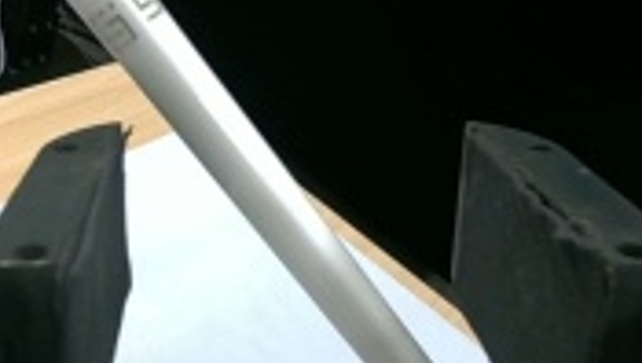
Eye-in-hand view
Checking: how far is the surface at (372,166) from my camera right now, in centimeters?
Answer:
129.8 cm
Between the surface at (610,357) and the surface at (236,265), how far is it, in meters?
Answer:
0.335 m
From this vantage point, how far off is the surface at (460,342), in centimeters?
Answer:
43.4 cm
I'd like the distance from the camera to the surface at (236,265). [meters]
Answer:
0.413 m
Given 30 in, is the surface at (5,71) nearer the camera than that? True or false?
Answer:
false
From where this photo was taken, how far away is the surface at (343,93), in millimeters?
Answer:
1283 mm
